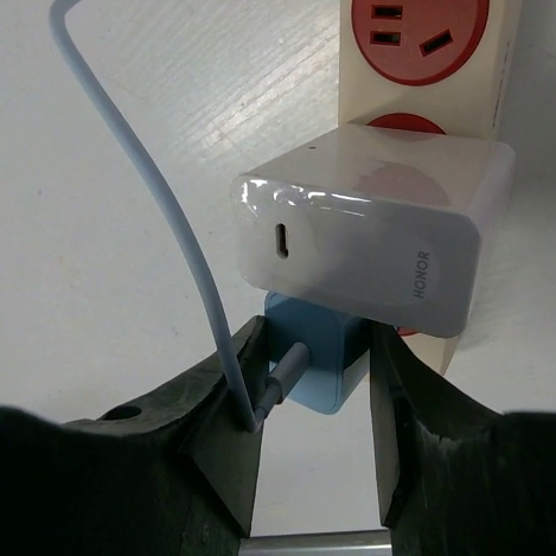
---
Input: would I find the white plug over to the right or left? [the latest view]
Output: right
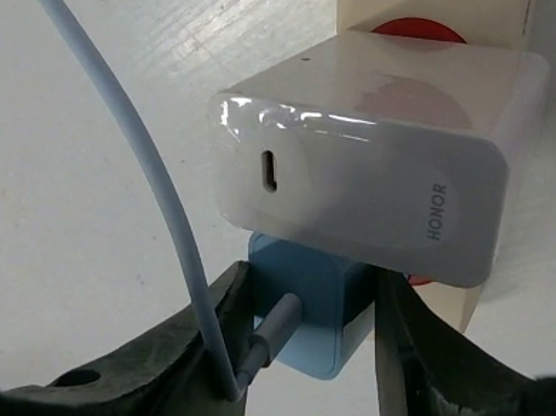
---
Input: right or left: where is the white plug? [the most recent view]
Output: right
